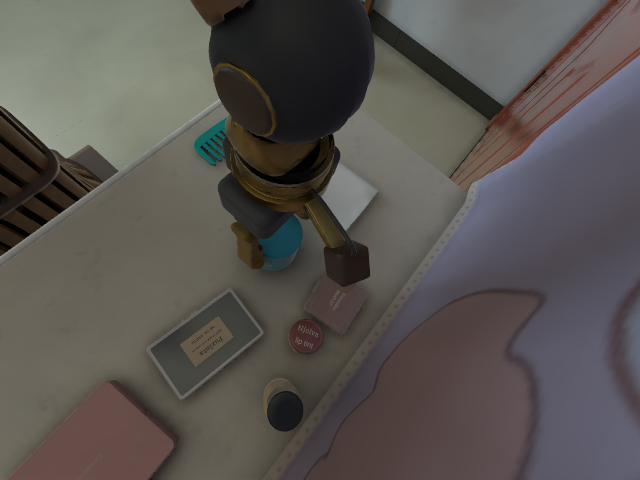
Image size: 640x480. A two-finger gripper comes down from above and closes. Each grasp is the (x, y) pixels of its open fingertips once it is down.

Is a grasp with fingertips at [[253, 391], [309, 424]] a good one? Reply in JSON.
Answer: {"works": false, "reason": "blocked"}

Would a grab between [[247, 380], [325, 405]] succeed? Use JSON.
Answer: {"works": false, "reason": "blocked"}

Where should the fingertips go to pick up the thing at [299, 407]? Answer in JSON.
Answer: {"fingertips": [[262, 432], [299, 378]]}

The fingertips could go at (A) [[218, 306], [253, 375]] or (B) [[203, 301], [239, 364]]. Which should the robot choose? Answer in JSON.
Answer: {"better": "B", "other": "finger_hits_object"}

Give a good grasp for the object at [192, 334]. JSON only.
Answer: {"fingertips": [[185, 307], [232, 375]]}

